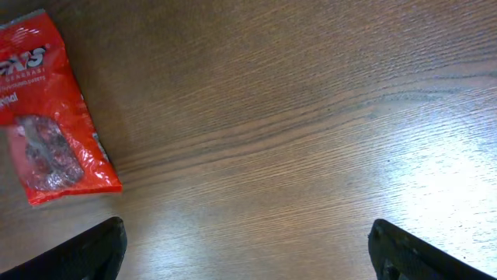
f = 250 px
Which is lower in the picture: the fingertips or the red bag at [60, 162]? In the picture, the fingertips appear lower than the red bag at [60, 162].
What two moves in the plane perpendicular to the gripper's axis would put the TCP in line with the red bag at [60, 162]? Go 17.8 cm left and 4.8 cm down.
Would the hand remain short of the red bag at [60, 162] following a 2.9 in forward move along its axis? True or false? true
